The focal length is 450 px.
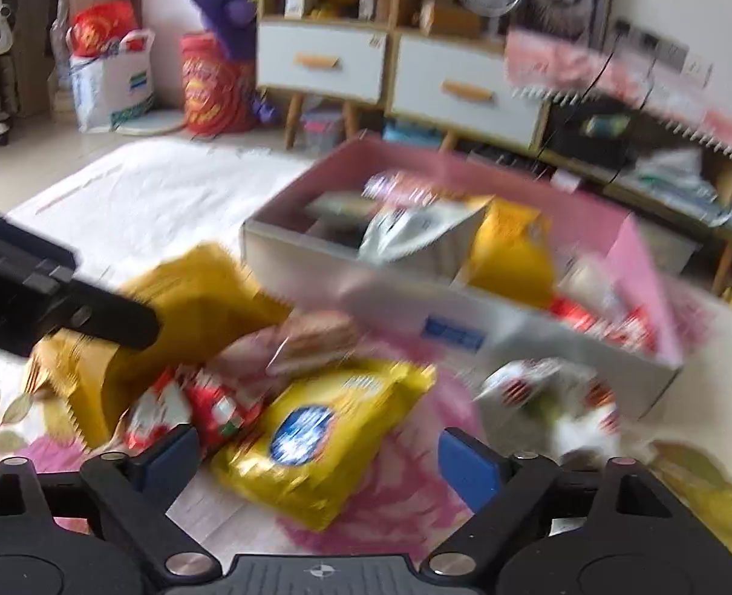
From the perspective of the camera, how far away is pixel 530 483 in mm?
80

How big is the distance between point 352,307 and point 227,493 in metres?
0.119

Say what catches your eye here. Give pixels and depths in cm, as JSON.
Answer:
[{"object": "box", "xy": [449, 321], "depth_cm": 22.8}, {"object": "yellow pack", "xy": [322, 436], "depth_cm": 16.6}]

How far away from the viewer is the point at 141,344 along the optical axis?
5.54 inches

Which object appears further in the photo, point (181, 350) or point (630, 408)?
point (630, 408)

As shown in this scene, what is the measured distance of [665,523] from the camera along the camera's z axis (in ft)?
0.189

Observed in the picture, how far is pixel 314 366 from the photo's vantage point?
198 mm

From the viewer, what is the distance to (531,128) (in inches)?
38.70

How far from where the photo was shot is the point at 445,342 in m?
0.236

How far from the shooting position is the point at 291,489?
149 millimetres

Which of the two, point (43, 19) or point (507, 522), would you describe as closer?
point (507, 522)

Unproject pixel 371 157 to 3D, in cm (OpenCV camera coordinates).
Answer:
(0.7, -12.6, 39.3)

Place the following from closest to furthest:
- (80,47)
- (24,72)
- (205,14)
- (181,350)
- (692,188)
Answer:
(181,350) → (692,188) → (205,14) → (80,47) → (24,72)

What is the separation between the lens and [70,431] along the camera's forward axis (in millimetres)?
178

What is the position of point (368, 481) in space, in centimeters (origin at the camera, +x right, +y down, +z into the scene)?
(0.2, 7.7, 17.9)

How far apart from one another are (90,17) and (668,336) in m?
1.816

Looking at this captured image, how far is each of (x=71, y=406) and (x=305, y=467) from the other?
10.8cm

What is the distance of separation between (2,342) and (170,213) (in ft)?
0.933
